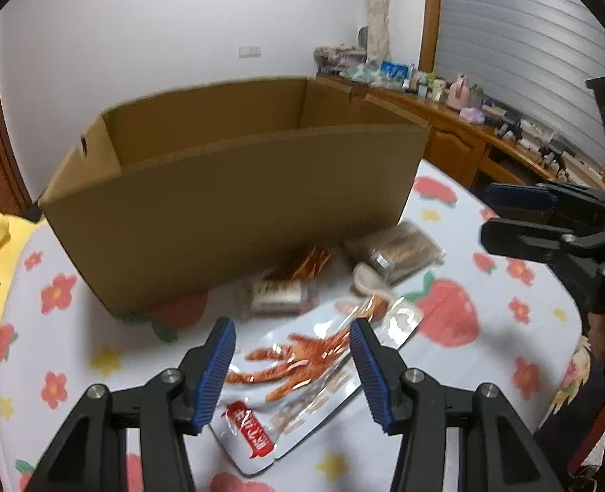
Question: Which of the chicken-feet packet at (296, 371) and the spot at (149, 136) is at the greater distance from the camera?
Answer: spot at (149, 136)

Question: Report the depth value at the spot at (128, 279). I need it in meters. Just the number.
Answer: 0.172

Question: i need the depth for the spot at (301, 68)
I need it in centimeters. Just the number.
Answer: 189.2

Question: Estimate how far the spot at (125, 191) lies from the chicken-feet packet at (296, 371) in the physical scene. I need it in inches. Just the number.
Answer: 6.3

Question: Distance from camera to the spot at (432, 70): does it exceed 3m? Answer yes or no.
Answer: No.

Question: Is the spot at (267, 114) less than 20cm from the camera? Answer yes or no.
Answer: No.

